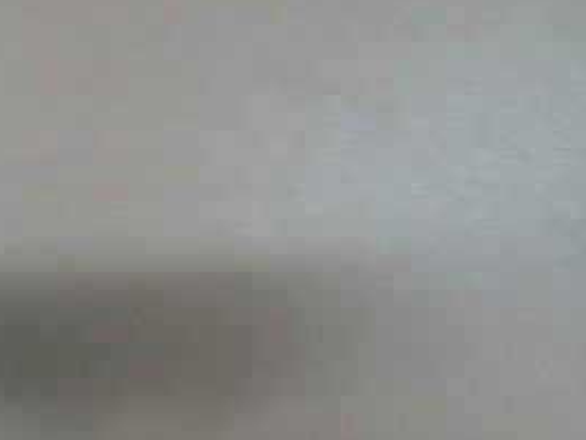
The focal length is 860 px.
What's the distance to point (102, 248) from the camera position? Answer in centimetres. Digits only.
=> 17.8
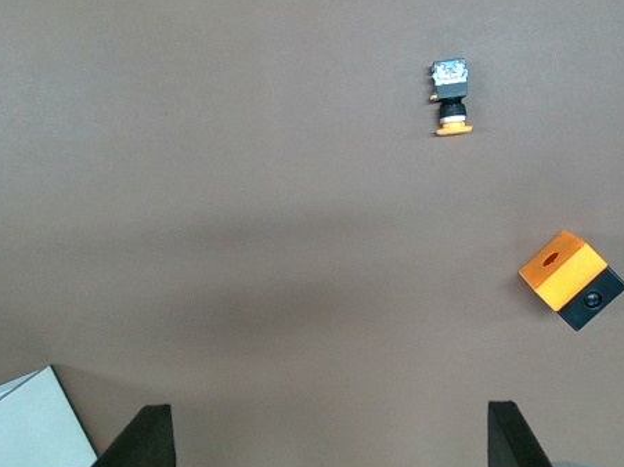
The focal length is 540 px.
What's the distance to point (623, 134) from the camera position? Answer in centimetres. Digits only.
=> 55.4
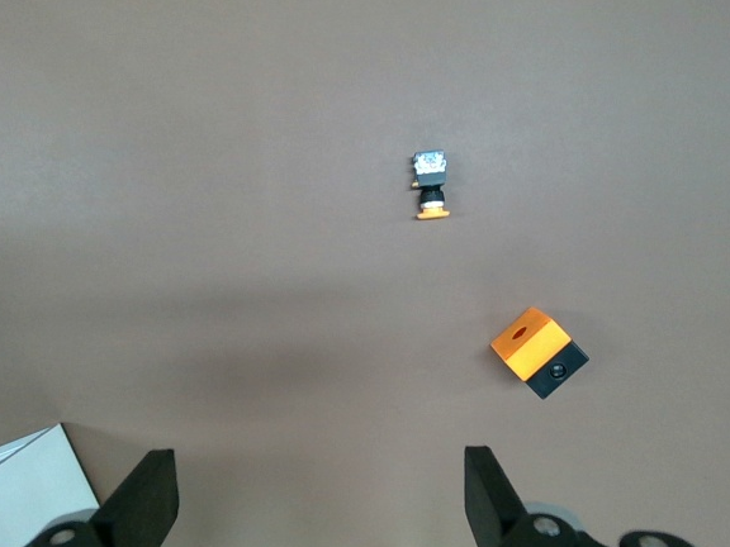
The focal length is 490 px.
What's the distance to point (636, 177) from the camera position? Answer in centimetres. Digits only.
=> 59.5
